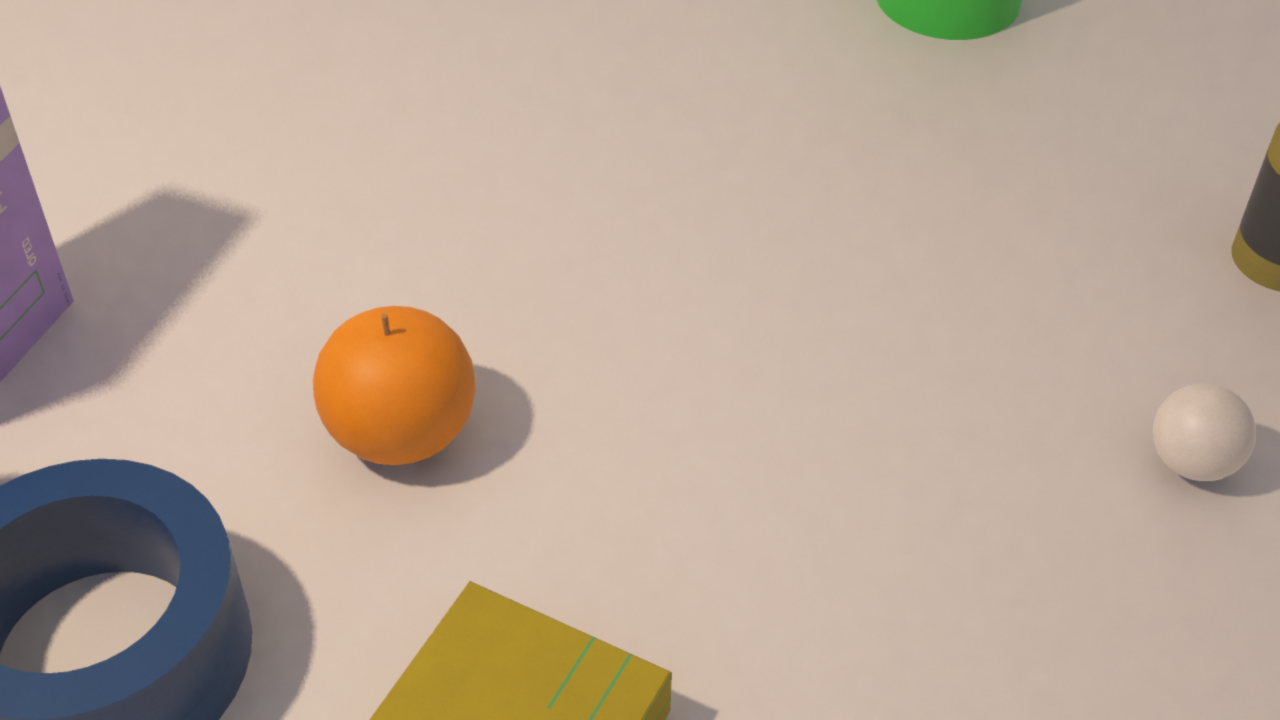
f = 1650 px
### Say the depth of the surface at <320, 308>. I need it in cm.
Roughly 74.4 cm

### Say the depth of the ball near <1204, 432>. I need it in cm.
Roughly 65.4 cm

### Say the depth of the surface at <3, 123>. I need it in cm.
Roughly 66.4 cm

